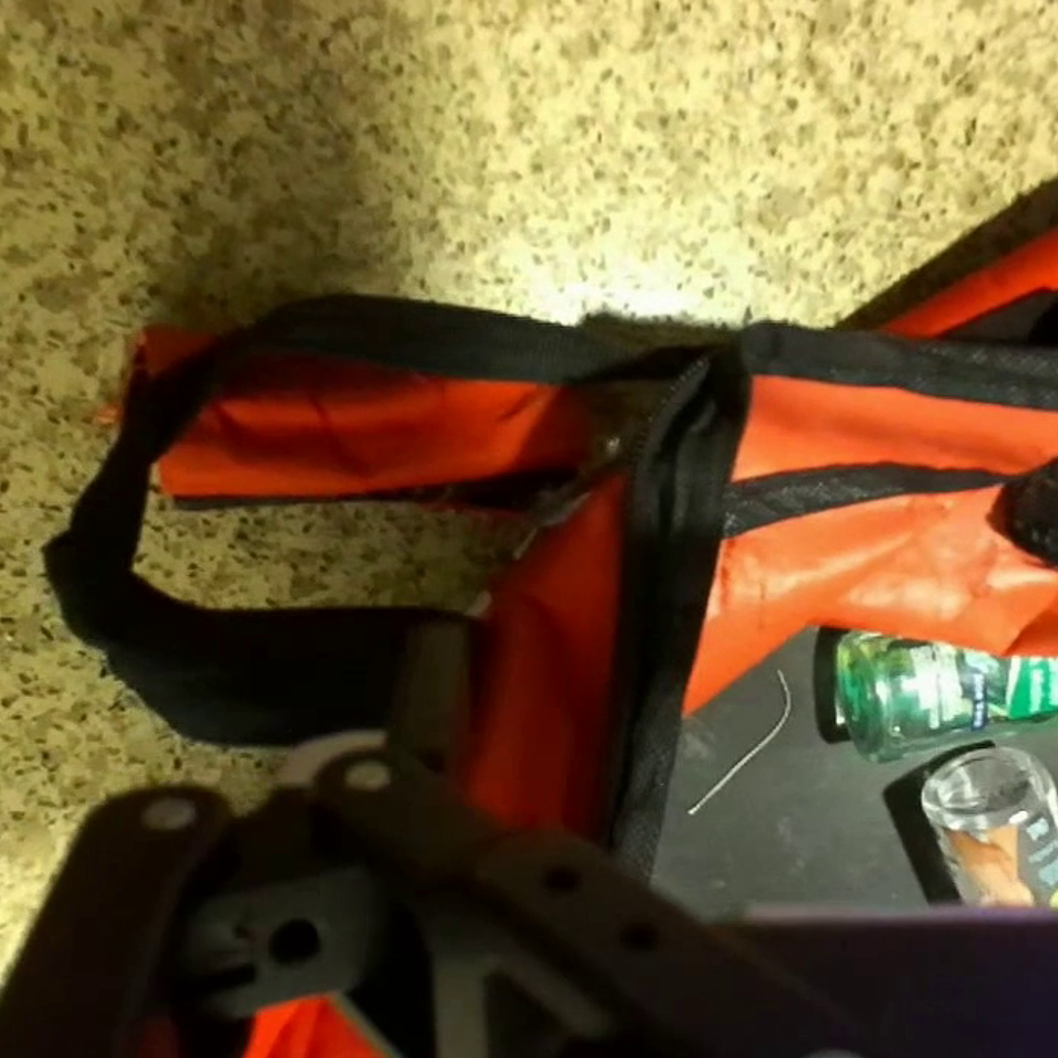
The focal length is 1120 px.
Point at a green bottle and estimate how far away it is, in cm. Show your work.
Pixel: (923, 695)
Opposite edges: (836, 692), (1039, 718)
Size in pixels = √((1039 − 836)² + (718 − 692)²) = 205 px
True size ≈ 5.4 cm
Depth = focal length × true size ÷ size in pixels = 1120 × 5.4 ÷ 205 = 29.5 cm
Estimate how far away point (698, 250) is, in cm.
29.3
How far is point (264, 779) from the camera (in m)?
0.290
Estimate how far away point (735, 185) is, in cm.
29.2
